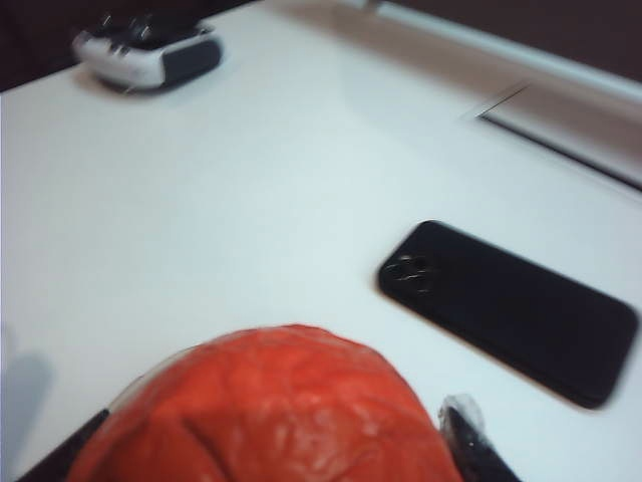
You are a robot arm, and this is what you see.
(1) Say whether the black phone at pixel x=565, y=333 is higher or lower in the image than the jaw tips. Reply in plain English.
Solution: The black phone at pixel x=565, y=333 is higher in the image.
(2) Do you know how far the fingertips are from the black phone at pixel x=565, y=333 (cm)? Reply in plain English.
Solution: It's 25.4 cm.
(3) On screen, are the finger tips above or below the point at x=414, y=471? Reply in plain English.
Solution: The finger tips appear above the point at x=414, y=471 in the shot.
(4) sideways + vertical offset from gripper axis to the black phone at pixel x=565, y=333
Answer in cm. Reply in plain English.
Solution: You'd move 15.7 cm to the right and 12.2 cm down.
